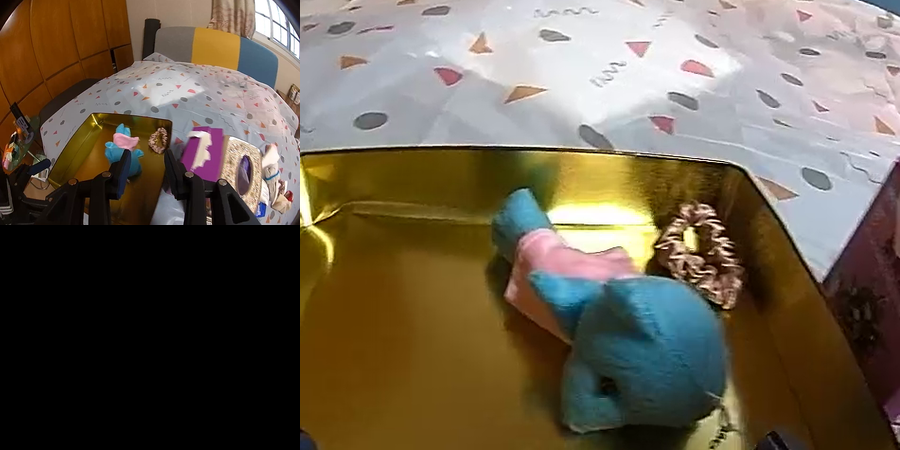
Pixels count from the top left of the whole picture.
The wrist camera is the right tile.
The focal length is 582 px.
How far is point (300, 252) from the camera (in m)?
0.323
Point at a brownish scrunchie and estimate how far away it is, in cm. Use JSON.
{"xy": [700, 260], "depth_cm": 31.8}
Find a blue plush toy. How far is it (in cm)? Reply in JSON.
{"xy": [634, 344], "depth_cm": 21.3}
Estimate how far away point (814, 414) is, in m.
0.261
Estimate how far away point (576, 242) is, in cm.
34.9
